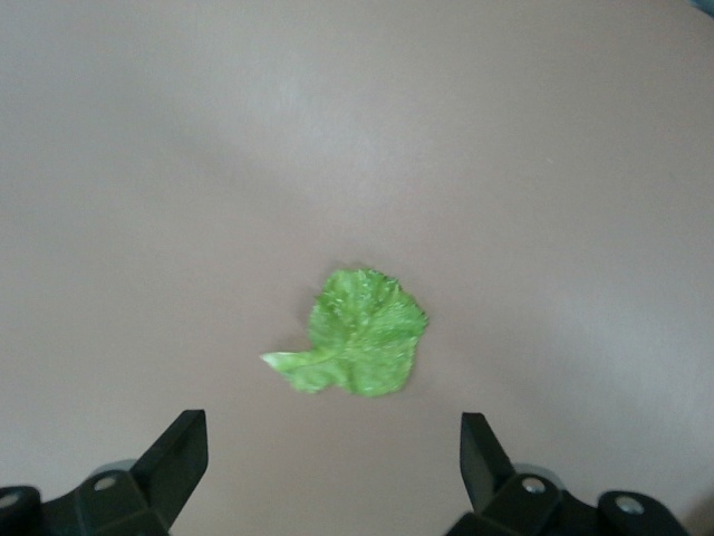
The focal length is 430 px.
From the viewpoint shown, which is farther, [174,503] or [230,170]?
[230,170]

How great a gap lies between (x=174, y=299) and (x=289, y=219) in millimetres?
154

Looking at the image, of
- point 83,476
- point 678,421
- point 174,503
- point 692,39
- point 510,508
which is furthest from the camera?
point 83,476

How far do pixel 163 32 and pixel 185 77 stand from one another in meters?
0.050

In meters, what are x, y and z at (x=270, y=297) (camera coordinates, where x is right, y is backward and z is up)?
(-0.093, -0.445, -0.025)

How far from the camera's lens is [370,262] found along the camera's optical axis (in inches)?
16.78

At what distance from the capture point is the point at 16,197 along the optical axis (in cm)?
47.4

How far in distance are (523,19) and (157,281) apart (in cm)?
43.9

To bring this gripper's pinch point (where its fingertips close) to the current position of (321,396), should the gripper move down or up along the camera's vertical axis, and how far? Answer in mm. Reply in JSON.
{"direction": "down", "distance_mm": 67}

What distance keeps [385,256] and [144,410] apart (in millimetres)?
321

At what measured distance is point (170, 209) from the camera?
45.0 centimetres

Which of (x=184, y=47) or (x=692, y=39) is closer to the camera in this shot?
(x=692, y=39)

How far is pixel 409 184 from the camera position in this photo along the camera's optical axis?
41.2 cm

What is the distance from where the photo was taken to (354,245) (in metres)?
0.427

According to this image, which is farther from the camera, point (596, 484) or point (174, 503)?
point (596, 484)

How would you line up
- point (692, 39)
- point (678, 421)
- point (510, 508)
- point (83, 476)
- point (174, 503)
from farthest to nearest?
1. point (83, 476)
2. point (678, 421)
3. point (692, 39)
4. point (174, 503)
5. point (510, 508)

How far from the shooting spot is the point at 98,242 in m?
0.466

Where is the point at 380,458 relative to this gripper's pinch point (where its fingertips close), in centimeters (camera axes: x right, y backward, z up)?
(3.2, -28.3, -13.0)

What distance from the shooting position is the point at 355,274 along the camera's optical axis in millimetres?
424

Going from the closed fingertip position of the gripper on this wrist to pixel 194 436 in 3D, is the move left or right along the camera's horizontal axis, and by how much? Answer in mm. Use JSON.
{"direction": "left", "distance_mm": 44}

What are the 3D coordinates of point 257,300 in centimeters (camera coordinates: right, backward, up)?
(-10.7, -44.8, -2.9)

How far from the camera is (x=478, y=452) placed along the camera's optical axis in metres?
0.125

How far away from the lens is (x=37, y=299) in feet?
1.591

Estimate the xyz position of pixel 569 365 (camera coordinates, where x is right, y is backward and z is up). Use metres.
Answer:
(0.199, -0.410, -0.088)

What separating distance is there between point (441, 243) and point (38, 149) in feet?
1.449

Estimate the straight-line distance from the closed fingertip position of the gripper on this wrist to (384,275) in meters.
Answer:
0.270

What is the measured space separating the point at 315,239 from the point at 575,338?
0.876 ft
